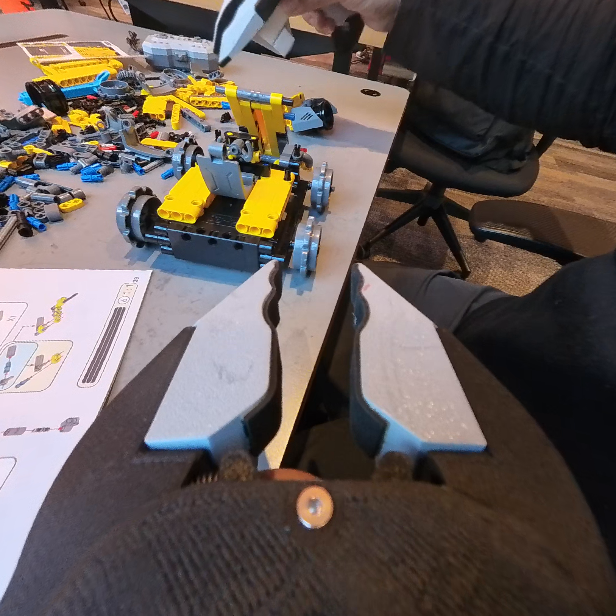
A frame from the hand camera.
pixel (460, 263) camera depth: 115.7 cm
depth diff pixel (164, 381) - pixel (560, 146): -223.8 cm
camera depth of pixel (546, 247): 33.7 cm
